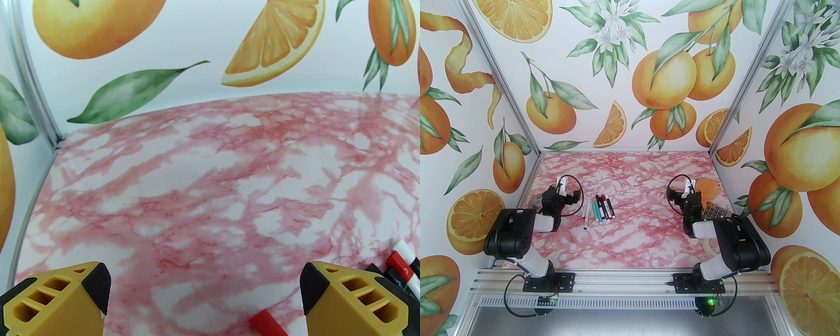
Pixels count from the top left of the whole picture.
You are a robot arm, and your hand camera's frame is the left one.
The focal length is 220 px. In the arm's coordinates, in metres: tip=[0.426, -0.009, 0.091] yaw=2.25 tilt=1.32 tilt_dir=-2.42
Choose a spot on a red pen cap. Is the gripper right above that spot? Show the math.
Red pen cap: pixel (266, 323)
Going straight down, the gripper lands at: (209, 307)
Offset right in the picture ≈ 0.041 m
Offset up in the picture ≈ -0.021 m
Picture right, in the arm's axes = (cos(yaw), sin(yaw)) = (cos(2.25), sin(2.25)) = (-0.628, 0.778)
Picture up, in the arm's axes = (-sin(yaw), cos(yaw)) = (-0.778, -0.628)
Move = offset right × picture right + offset up × picture up = 0.041 × (-0.628, 0.778) + (-0.021) × (-0.778, -0.628) = (-0.009, 0.045) m
New position = tip + move = (0.426, -0.009) + (-0.009, 0.045) = (0.417, 0.036) m
Distance to move = √((-0.009)² + 0.045²) = 0.046 m
Lined up (within 0.02 m)? 0.046 ≥ 0.02, so no
